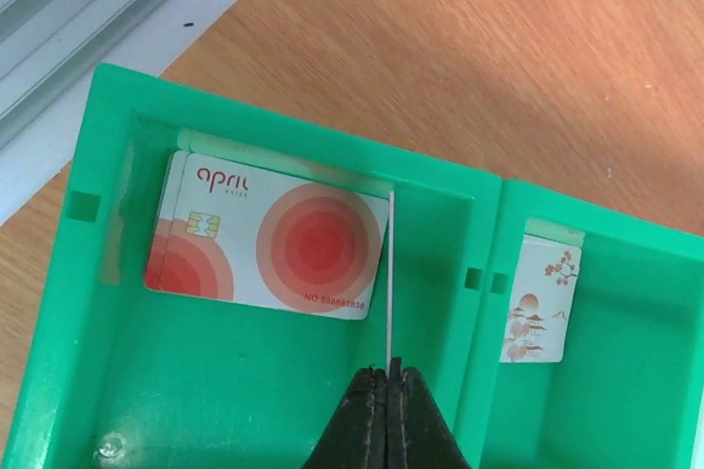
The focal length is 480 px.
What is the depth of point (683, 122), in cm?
30.1
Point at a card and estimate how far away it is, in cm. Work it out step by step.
Location: (247, 235)
Opposite edges: (158, 218), (377, 264)
Span in the image = sqrt((377 - 158)^2 + (264 - 218)^2) = 224 px
Physical span: about 8.9 cm
Depth = focal length * physical span / span in the image = 480 * 8.9 / 224 = 19.1 cm
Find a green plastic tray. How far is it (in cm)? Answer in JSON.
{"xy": [168, 406], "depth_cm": 19.2}
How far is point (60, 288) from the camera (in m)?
0.11
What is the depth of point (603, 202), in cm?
27.8
